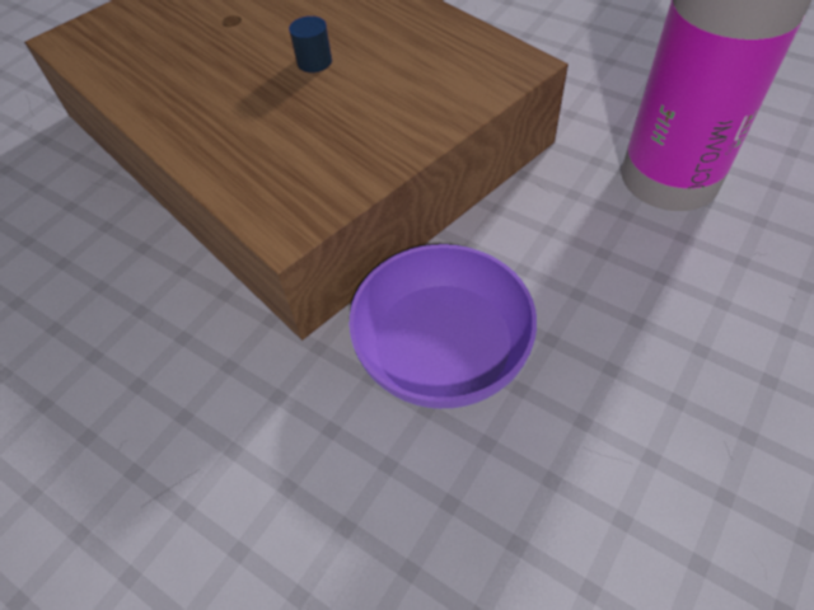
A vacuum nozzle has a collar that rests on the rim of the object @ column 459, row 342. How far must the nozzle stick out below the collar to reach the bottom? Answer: around 1.8cm
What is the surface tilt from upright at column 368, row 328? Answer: around 32 deg
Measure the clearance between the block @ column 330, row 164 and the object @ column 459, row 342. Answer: around 0.9cm
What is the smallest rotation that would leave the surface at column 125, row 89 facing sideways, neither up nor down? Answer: around 90 deg
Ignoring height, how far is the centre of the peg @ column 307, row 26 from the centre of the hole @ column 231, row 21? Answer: around 6.1cm
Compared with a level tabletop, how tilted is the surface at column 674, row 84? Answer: around 90 deg
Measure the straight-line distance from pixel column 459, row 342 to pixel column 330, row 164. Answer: around 9.1cm
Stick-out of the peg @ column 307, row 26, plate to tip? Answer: around 1.8cm
